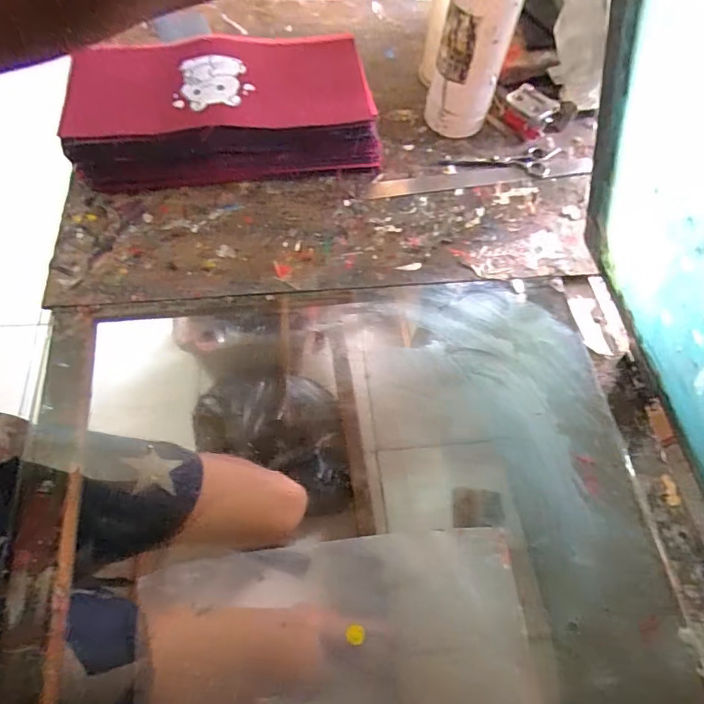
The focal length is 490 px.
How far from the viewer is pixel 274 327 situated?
1.794 feet

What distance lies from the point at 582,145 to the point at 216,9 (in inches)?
23.48

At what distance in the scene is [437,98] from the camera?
2.085 feet

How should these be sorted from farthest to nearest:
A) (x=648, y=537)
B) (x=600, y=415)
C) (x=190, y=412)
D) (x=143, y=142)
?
(x=190, y=412), (x=143, y=142), (x=600, y=415), (x=648, y=537)

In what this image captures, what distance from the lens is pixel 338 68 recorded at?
0.595 m

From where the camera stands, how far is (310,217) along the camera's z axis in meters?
0.596

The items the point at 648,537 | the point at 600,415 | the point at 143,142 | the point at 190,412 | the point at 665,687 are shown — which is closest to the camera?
the point at 665,687

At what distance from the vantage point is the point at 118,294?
0.528m

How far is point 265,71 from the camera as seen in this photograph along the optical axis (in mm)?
589

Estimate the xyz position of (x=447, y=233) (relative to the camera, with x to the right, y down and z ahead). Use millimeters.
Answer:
(117, -146, 597)

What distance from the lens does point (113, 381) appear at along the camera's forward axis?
0.985 m

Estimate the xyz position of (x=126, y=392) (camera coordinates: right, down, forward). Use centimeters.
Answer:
(-46.3, 8.2, 100.0)

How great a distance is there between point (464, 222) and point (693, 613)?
0.458 m

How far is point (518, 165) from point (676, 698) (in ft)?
1.935

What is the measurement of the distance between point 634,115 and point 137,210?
517 millimetres

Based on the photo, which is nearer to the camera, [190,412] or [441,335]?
[441,335]

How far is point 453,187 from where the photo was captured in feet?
2.064

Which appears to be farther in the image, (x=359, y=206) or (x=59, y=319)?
(x=359, y=206)

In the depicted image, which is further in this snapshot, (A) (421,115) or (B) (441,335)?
(A) (421,115)

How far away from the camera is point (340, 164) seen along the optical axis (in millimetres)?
616

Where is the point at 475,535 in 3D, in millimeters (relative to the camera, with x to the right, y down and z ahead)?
(110, 162, 433)

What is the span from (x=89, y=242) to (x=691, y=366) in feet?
1.996

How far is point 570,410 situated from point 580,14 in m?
0.531
